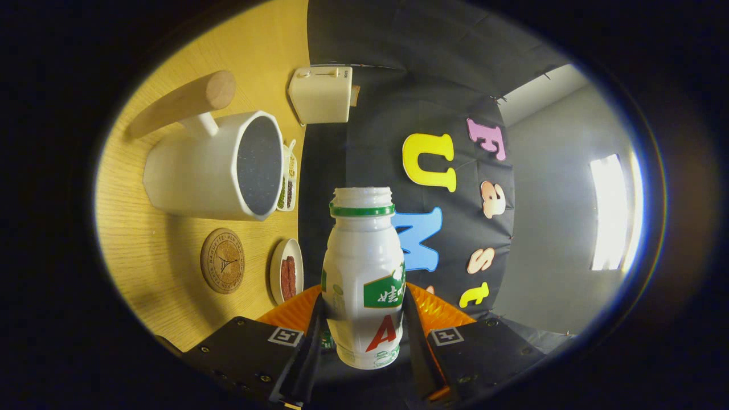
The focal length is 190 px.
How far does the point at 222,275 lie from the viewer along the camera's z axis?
0.535 ft

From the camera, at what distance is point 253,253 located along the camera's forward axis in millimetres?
269

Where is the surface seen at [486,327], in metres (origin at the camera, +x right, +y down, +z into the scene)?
(0.059, 0.066, 0.061)

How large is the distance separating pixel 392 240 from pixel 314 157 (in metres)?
0.699

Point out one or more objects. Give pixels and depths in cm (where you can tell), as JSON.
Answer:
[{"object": "cream toaster", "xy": [320, 95], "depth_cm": 39.5}, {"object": "white plastic bottle", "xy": [363, 278], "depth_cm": 9.5}, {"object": "small white dish", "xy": [286, 271], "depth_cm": 35.5}, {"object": "wooden handle", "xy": [185, 102]}, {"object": "large white cup", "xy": [214, 168], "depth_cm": 7.3}, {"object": "round cork coaster", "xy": [221, 260], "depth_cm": 17.0}]

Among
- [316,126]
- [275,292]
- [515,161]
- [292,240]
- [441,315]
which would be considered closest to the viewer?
[441,315]

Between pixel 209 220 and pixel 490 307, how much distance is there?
1.451m

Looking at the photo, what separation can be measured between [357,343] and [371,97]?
3.156 feet

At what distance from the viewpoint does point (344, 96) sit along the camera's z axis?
41.0cm

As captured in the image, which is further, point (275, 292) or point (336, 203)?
point (275, 292)

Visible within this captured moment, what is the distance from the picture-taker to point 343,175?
729mm

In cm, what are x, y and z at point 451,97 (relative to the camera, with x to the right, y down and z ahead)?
(47.5, -75.0, 79.2)

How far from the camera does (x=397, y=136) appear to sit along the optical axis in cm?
75.9

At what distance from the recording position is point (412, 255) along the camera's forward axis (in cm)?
78.9

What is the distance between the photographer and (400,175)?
0.767 metres

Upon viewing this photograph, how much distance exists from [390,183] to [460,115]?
63.2cm

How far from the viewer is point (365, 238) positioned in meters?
0.100

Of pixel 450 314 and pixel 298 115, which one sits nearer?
pixel 450 314
